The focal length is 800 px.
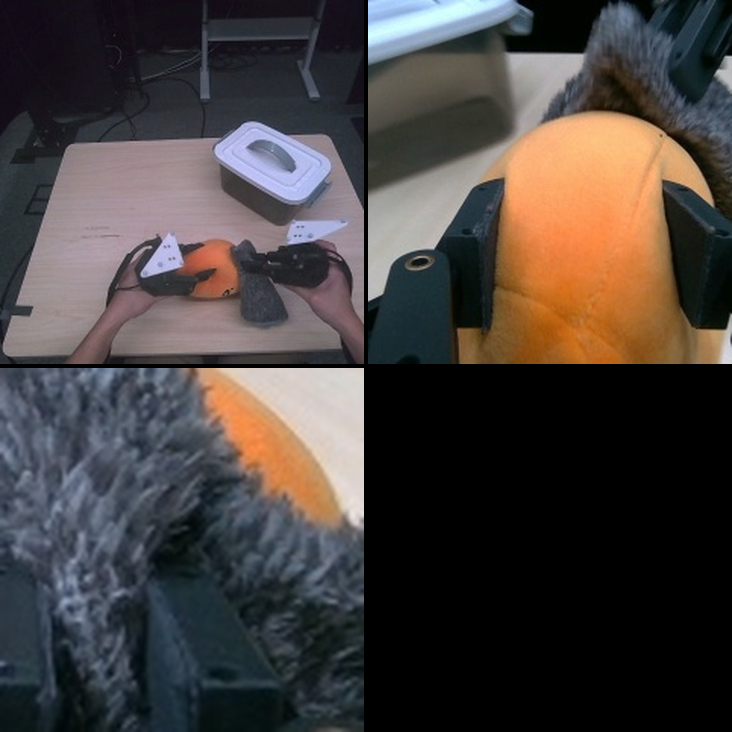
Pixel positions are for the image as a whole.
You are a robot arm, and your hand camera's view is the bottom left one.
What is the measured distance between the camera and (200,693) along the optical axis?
72mm

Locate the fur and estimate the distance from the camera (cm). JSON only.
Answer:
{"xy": [108, 484], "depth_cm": 9.9}

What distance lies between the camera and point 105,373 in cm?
10.6

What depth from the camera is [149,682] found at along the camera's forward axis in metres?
0.089

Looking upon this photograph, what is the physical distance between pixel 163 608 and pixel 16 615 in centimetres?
1.6

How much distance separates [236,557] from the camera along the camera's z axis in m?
0.103

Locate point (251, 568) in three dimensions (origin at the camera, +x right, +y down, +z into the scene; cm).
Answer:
(0.8, 0.2, 10.2)

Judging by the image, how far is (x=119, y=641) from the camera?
9.1 cm

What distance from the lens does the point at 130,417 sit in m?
0.105

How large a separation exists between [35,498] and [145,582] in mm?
18

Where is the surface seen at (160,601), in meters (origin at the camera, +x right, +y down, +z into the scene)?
(-0.003, 0.006, 0.090)

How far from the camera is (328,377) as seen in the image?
13.94 inches

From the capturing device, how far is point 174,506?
100 millimetres
